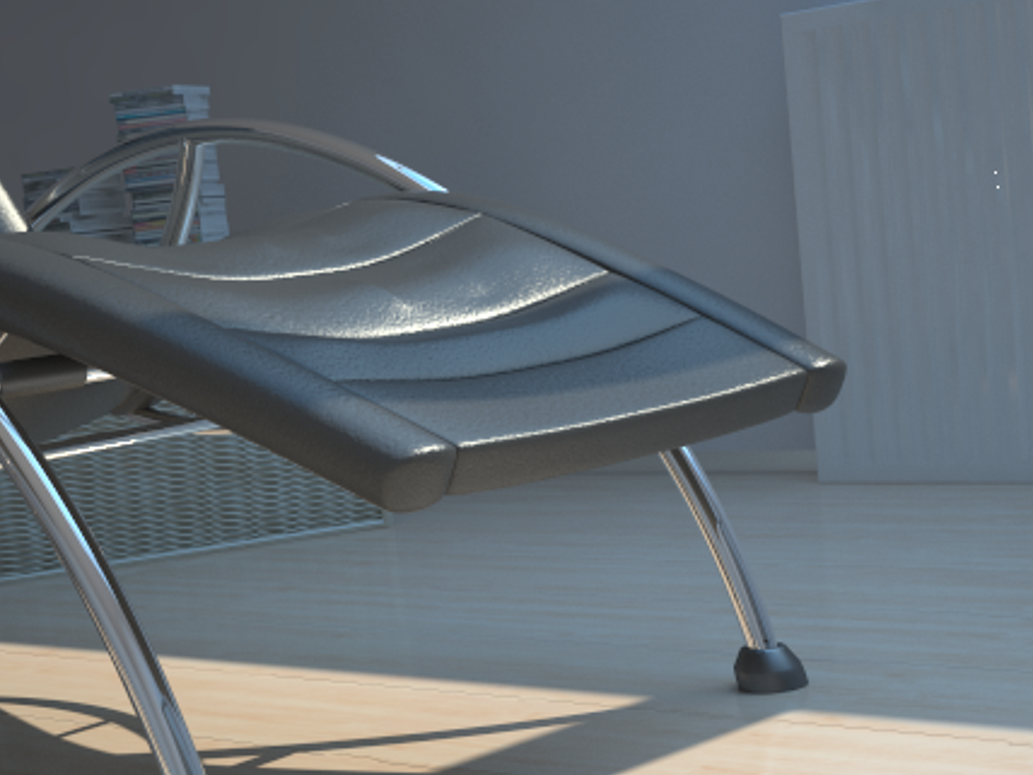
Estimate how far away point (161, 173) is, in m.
3.75
